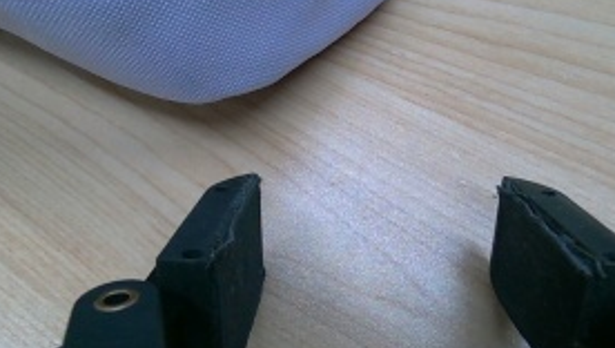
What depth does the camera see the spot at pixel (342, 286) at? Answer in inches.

approx. 4.1 in

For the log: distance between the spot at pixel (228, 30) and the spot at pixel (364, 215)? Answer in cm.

approx. 5.0 cm

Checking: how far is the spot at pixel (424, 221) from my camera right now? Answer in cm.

approx. 11.2 cm

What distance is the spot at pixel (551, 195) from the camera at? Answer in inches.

approx. 3.2 in

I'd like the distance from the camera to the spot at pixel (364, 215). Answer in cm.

approx. 11.4 cm

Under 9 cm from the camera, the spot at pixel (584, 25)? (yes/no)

no

